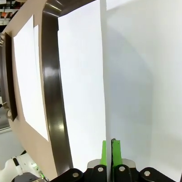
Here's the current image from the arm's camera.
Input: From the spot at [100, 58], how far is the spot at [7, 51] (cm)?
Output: 56 centimeters
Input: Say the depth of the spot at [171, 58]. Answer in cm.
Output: 12 centimeters
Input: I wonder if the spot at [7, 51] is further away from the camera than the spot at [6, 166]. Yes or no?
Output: no
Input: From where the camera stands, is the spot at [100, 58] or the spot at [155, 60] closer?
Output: the spot at [155, 60]
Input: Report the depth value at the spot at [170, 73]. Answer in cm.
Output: 13 centimeters
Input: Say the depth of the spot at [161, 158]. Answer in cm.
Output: 14 centimeters
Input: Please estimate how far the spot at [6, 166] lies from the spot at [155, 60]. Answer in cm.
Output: 99 centimeters
